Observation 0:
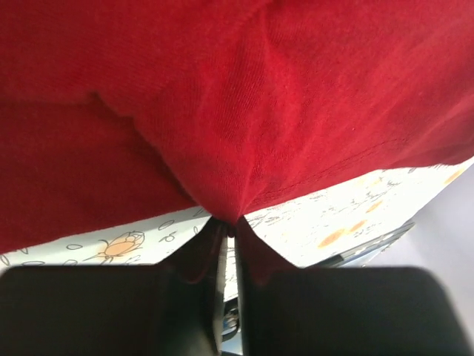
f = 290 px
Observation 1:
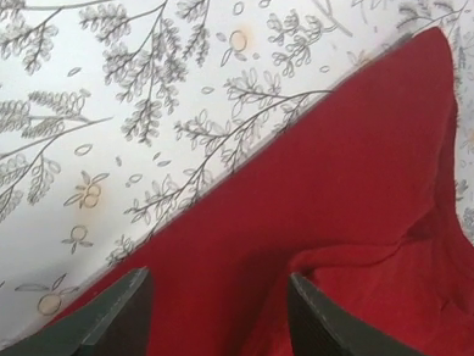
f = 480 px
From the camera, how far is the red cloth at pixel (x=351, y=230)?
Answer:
Roughly 248 mm.
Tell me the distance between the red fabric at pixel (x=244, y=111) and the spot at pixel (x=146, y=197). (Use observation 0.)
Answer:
Roughly 48 mm.
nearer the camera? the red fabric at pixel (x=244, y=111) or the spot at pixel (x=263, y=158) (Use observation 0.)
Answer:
The red fabric at pixel (x=244, y=111).
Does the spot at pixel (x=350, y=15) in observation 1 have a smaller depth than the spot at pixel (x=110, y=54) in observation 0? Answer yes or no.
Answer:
No.
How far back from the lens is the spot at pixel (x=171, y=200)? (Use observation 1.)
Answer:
Roughly 198 mm.
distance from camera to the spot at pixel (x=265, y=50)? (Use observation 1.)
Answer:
Roughly 227 mm.
